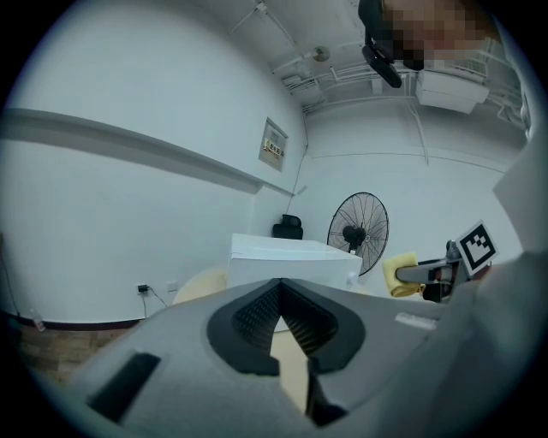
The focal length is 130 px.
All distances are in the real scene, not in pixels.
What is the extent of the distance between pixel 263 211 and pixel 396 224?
1.584 m

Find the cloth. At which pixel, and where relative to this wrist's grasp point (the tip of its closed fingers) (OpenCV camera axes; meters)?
(391,269), offset (0.223, 0.052, 0.089)

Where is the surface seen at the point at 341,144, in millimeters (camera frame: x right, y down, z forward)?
(931, -1058, 1618)

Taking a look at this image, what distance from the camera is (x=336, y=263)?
14.58 inches

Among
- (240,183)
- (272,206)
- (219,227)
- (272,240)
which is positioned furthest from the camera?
(272,206)

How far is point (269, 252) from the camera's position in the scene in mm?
348

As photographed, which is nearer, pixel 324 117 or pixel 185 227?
pixel 185 227

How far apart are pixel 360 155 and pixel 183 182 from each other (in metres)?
2.023

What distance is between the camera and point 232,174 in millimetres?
1218

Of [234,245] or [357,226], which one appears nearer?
[234,245]

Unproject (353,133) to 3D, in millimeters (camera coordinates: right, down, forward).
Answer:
(1095, -1210, 1508)

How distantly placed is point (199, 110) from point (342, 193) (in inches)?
69.59

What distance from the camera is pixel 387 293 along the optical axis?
1081mm

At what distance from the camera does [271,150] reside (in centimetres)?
144.0

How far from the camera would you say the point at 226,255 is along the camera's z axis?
1.274m

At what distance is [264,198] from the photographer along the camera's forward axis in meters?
1.503

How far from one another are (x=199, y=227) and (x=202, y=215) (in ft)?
0.358

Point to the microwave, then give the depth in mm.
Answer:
[287,256], 344 mm

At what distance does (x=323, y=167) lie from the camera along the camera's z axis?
5.833ft
